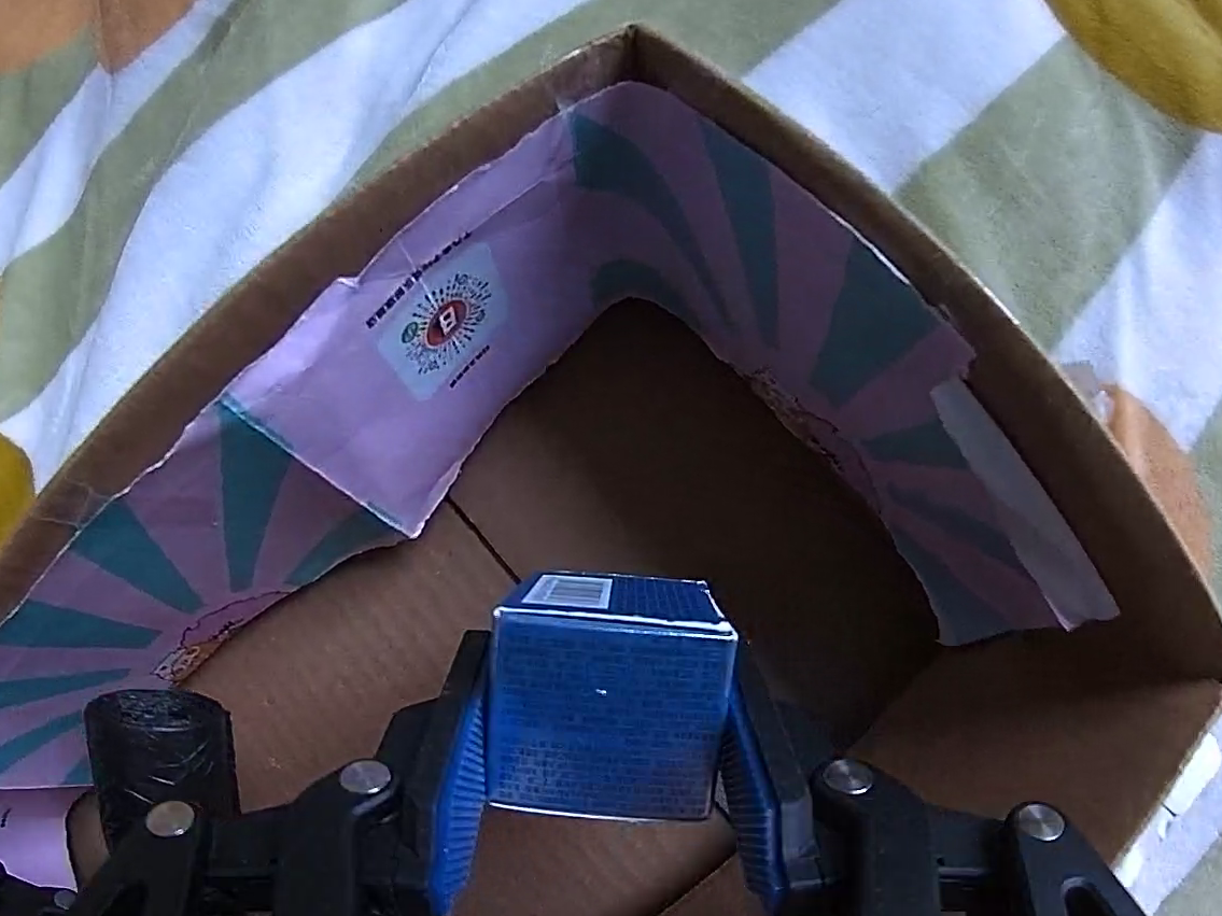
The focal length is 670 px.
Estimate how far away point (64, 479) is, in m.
0.080
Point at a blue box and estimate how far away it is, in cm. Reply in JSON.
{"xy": [607, 700], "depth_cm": 9.6}
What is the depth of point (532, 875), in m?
0.150
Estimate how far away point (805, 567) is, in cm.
15.6
